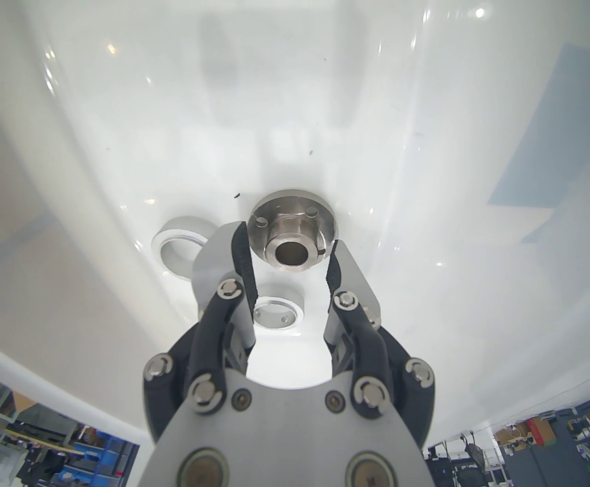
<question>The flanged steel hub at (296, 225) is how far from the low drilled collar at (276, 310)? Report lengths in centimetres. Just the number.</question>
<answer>9.7</answer>
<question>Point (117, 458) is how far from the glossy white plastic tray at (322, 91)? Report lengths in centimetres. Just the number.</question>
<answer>621.2</answer>
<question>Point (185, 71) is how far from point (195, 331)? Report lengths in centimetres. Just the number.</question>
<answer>11.0</answer>
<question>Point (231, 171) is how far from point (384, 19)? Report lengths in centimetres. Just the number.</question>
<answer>9.3</answer>
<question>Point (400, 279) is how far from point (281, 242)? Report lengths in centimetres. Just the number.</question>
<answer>10.7</answer>
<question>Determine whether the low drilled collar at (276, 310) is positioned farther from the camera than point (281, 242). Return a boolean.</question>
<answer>true</answer>
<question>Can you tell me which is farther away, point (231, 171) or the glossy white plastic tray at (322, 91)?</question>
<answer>point (231, 171)</answer>
